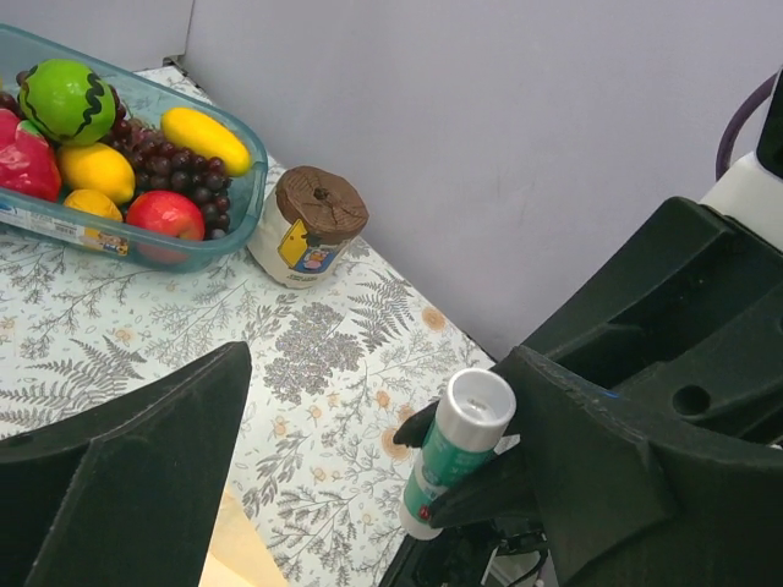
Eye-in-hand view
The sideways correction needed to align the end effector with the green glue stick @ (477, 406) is 0.027 metres right.
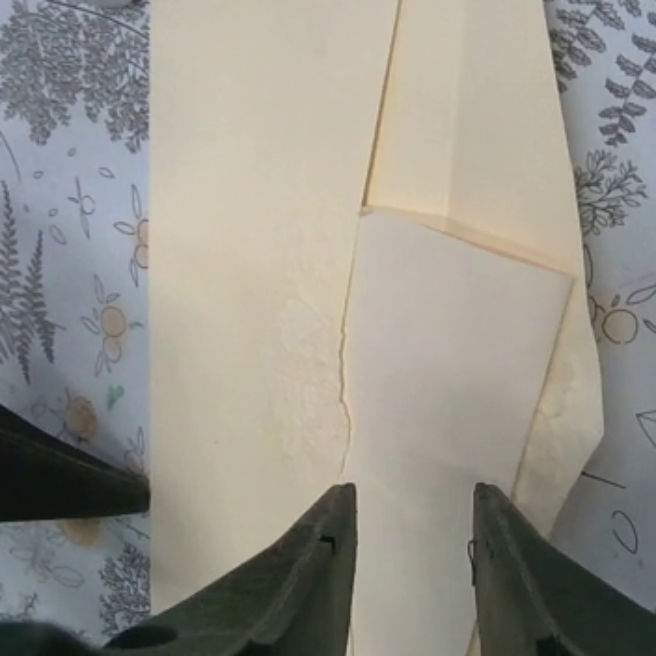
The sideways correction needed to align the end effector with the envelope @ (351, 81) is 0.018 metres left.
